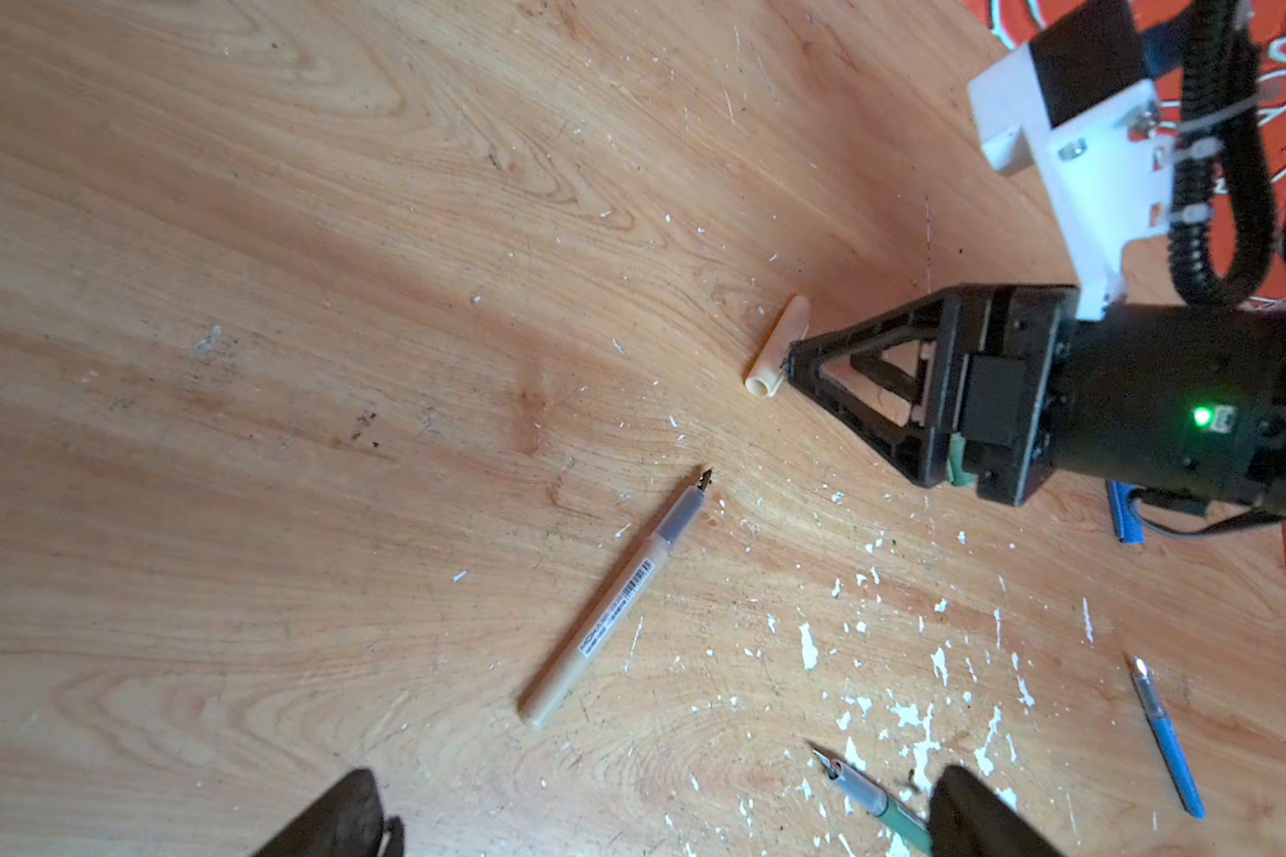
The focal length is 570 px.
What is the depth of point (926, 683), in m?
0.309
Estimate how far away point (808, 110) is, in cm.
33.5
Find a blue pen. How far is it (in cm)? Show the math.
Location: (1164, 740)
Edges: (1133, 657), (1199, 819)
Size in the image = sqrt((1199 - 1133)**2 + (819 - 657)**2) = 175 px
Actual size ~ 12.0 cm
Depth = focal length * actual size / size in the image = 570 * 12.0 / 175 = 39.1 cm
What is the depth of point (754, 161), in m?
0.308
